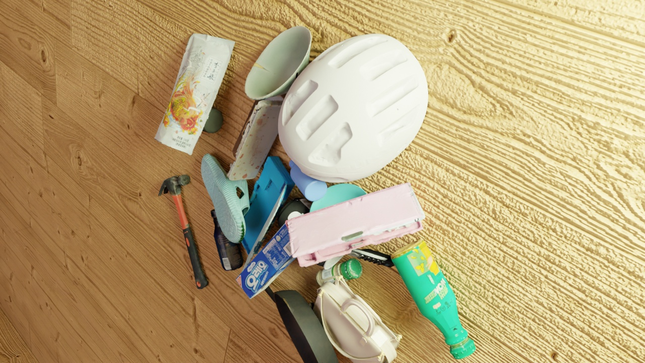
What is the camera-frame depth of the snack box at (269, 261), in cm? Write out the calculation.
Edges: (289, 235), (242, 289)
True size across the line of sight ≈ 14.5 cm
Size in pixels = √((289 − 242)² + (289 − 235)²) = 72 px
Focal length ≈ 460 px
Depth = focal length × true size / size in pixels = 460 × 14.5 / 72 = 92.6 cm
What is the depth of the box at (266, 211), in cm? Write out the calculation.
Edges: (287, 172), (243, 268)
True size across the line of sight ≈ 23.6 cm
Size in pixels = √((287 − 243)² + (268 − 172)²) = 106 px
Depth = focal length × true size / size in pixels = 460 × 23.6 / 106 = 102.4 cm
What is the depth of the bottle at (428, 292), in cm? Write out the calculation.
Edges: (406, 246), (466, 357)
True size across the line of sight ≈ 22.2 cm
Size in pixels = √((466 − 406)² + (357 − 246)²) = 126 px
Depth = focal length × true size / size in pixels = 460 × 22.2 / 126 = 81.0 cm
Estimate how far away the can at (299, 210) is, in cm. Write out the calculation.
Edges: (284, 204), (339, 259)
True size across the line of sight ≈ 16.0 cm
Size in pixels = √((339 − 284)² + (259 − 204)²) = 78 px
Depth = focal length × true size / size in pixels = 460 × 16.0 / 78 = 94.4 cm
